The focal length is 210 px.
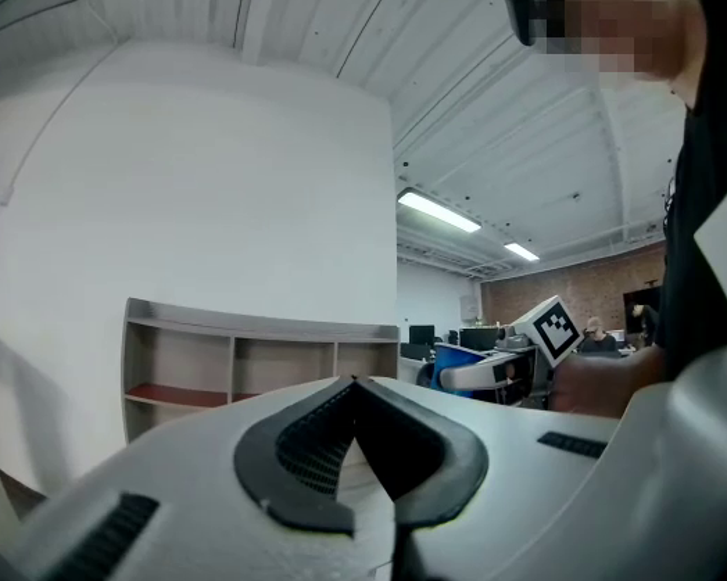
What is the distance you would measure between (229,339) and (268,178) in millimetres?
636

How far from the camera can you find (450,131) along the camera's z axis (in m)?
1.438

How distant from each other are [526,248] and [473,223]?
1695 millimetres

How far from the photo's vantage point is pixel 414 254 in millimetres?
4221

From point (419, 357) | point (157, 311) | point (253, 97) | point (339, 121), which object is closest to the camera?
point (157, 311)

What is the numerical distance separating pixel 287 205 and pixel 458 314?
16.458 feet

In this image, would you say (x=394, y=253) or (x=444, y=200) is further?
(x=444, y=200)

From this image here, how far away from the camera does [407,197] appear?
5.751 ft

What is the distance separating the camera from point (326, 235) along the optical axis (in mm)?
830

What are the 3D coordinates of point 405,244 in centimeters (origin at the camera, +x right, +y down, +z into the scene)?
(83.0, -88.7, 398.0)

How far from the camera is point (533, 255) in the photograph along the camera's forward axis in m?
3.194

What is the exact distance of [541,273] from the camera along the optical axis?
13.690 ft

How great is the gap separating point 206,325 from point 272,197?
53.1cm

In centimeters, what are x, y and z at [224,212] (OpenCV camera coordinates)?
(-50.5, -27.8, 63.7)

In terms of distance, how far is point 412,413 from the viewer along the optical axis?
0.074m

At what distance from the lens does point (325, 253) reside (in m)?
0.818

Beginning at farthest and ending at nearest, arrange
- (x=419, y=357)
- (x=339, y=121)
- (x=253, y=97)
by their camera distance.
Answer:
(x=419, y=357) → (x=339, y=121) → (x=253, y=97)

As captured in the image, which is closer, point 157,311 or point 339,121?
point 157,311

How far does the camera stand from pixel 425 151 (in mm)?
1711

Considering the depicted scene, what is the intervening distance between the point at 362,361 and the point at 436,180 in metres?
2.145

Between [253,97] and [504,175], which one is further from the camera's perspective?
[504,175]

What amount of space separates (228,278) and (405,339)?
153.25 inches

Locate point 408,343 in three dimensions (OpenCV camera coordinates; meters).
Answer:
(0.821, 0.964, 3.749)
